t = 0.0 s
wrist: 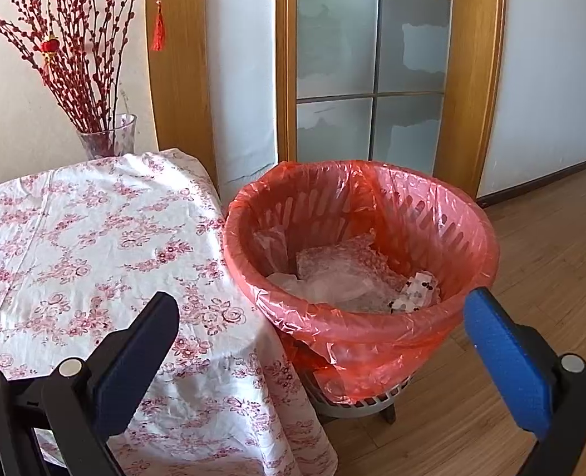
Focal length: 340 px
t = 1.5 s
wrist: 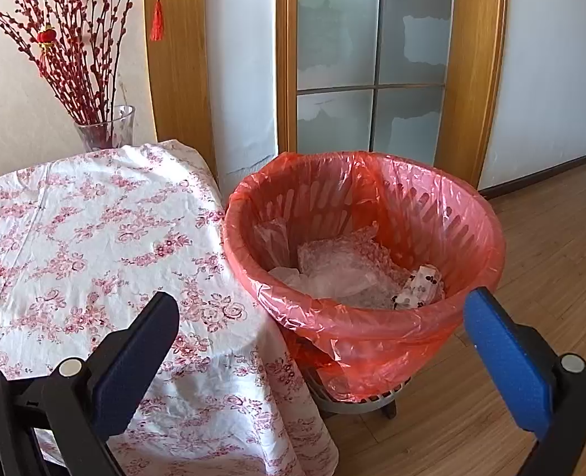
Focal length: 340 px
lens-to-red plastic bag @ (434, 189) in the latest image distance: 39.9 centimetres.
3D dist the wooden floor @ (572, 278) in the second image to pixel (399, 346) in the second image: 143.3 centimetres.
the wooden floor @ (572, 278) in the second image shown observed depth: 112.1 centimetres.
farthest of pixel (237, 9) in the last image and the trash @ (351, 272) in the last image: Pixel (237, 9) in the last image.
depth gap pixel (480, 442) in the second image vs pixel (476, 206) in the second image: 35.9 centimetres.
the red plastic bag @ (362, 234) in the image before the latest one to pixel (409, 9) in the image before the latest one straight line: 127.3 centimetres.
